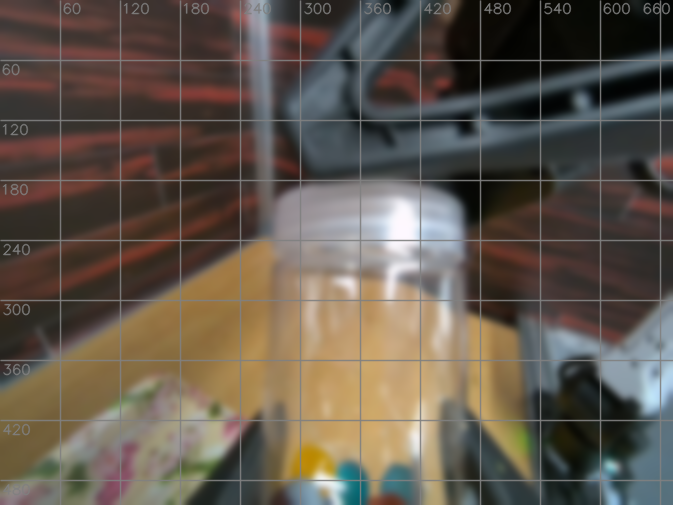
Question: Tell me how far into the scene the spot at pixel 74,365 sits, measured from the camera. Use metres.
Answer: 0.448 meters.

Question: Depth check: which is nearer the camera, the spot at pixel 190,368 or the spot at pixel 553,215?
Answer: The spot at pixel 190,368.

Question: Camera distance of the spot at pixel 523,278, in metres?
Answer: 0.610 meters.

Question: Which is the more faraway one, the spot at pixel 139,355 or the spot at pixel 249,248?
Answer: The spot at pixel 249,248.

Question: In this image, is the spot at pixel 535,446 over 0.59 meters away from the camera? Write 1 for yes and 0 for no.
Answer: 0

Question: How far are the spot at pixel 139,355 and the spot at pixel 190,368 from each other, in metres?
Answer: 0.085 meters.

